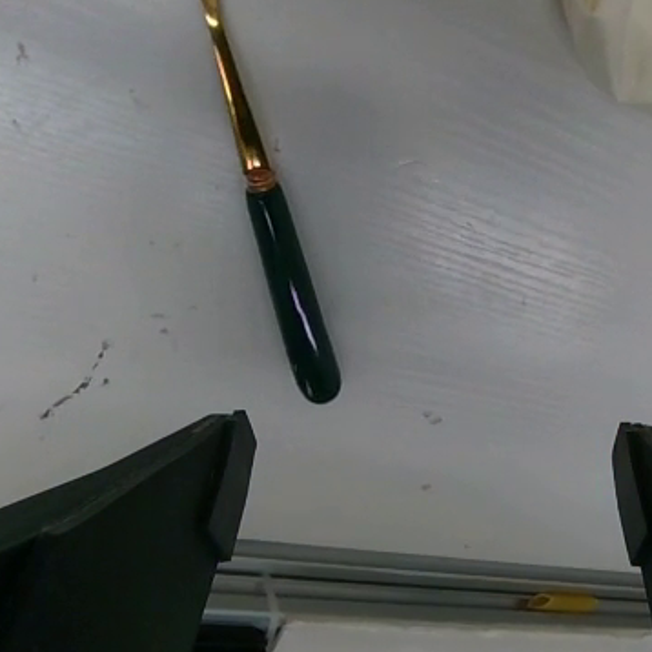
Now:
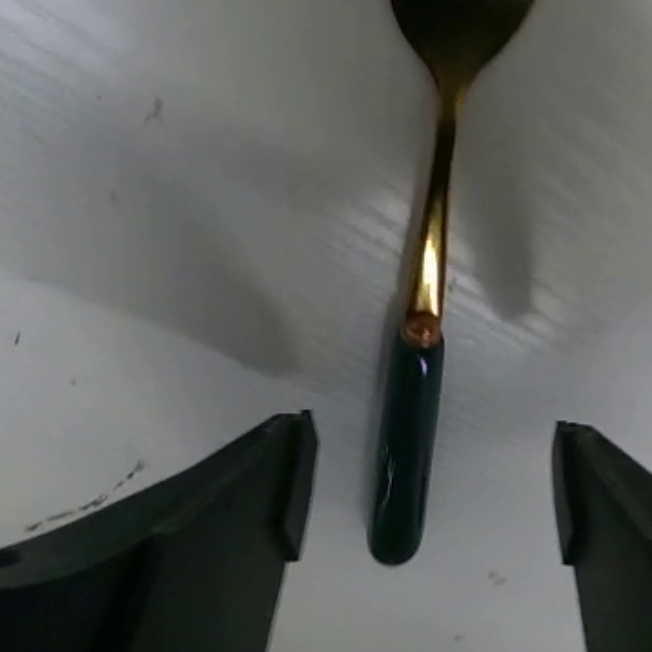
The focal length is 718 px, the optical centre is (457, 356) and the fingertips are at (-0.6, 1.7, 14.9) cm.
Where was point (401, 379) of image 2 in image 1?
[258, 223]
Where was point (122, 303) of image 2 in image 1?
[48, 207]
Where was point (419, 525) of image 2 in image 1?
[334, 362]
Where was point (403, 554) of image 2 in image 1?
[329, 393]
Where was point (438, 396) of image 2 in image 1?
[293, 230]
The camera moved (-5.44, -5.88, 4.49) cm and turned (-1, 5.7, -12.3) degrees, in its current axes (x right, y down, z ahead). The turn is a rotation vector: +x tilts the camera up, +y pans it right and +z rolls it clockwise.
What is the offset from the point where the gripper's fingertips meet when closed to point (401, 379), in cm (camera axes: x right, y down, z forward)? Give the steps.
Match in image 1: (258, 223)
Lens distortion: small
Without the rotation = (258, 223) rotated by (1, -5.7, 12.3) degrees = (214, 157)
Parallax in y = 157 - 379 = -222 px
Pixels from centre = 157 - 356 = -199 px
Depth = (focal length × move down - pixels from centre × move ahead) / parallax = (718 × (-5.88) - (-199) × 4.49) / (-222) = (-4221.84 - (-893.51)) / (-222) = -3328.33 / (-222) = 15.0 cm
Right of the camera = (x - centre x) × depth / focal length = (401 - 457) × 15.0 / 718 = -1.2 cm
Down from the camera = (y - centre y) × depth / focal length = (379 - 356) × 15.0 / 718 = 0.5 cm
Offset = (right, down, depth) - fingertips = (-1.2, 0.5, 15.0) - (-0.6, 1.7, 14.9) = (-0.6, -1.2, 0.1) cm
Between the fingers? maybe
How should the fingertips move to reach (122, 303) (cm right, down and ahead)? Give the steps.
Match in image 1: (48, 207)
Lens distortion: small
Without the rotation = (48, 207) rotated by (1, -5.7, 12.3) degrees = (-8, 87)
Parallax in y = 87 - 303 = -216 px
Pixels from centre = 87 - 356 = -269 px
Depth = (focal length × move down - pixels from centre × move ahead) / parallax = (718 × (-5.88) - (-269) × 4.49) / (-216) = (-4221.84 - (-1207.81)) / (-216) = -3014.03 / (-216) = 14.0 cm
Right of the camera = (x - centre x) × depth / focal length = (122 - 457) × 14.0 / 718 = -6.5 cm
Down from the camera = (y - centre y) × depth / focal length = (303 - 356) × 14.0 / 718 = -1.0 cm
Offset = (right, down, depth) - fingertips = (-6.5, -1.0, 14.0) - (-0.6, 1.7, 14.9) = (-5.9, -2.7, -0.9) cm
Between the fingers? no
